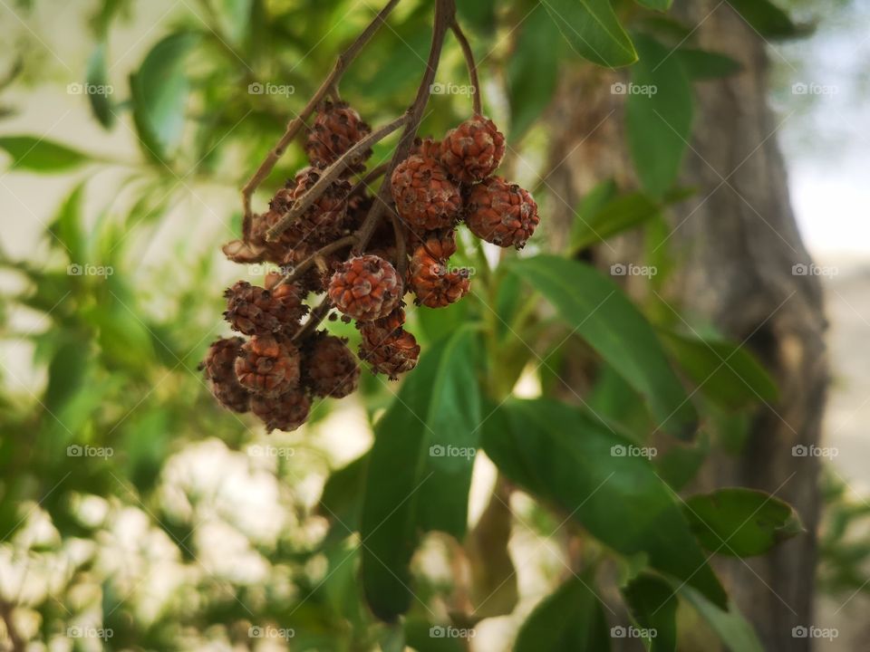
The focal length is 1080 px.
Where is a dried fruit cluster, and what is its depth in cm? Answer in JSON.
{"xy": [355, 262], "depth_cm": 13.7}
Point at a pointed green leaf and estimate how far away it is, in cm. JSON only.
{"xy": [420, 469], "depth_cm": 19.7}
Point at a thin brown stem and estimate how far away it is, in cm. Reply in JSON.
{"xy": [331, 176], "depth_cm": 13.7}
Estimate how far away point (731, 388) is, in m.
0.233
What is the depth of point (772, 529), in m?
0.193
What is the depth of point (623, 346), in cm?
19.9
